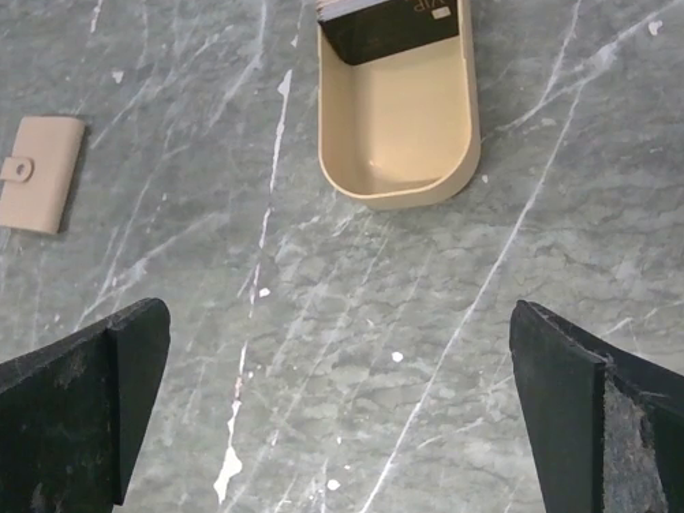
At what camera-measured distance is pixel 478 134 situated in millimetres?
373

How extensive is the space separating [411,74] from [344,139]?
0.225ft

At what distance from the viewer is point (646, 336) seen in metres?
0.337

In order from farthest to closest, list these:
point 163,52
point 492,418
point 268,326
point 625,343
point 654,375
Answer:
1. point 163,52
2. point 268,326
3. point 492,418
4. point 625,343
5. point 654,375

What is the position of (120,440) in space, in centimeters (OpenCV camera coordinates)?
(-4.5, 3.7, 12.2)

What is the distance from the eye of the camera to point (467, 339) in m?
0.378

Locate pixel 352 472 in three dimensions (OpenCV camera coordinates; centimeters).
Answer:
(0.8, 14.2, 39.2)

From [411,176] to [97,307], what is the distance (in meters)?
0.287

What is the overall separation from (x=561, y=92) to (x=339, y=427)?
0.875 feet

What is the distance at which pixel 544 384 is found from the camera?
4.77 inches

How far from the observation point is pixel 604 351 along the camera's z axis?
0.341 feet

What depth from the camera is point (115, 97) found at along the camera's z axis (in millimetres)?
537

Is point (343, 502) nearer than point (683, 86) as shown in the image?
No

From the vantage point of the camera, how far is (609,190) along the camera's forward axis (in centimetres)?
35.8

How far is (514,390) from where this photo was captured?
361 mm

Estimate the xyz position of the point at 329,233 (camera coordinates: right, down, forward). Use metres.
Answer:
(-0.008, -0.016, 0.429)

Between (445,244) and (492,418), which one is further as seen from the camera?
(445,244)

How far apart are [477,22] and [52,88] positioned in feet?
1.338

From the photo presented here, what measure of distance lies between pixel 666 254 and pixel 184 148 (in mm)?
367

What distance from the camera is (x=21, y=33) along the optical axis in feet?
1.992

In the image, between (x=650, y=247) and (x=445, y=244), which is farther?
(x=445, y=244)

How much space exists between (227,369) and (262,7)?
0.295 m

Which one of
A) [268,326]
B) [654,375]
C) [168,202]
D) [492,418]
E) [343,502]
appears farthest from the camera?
[168,202]
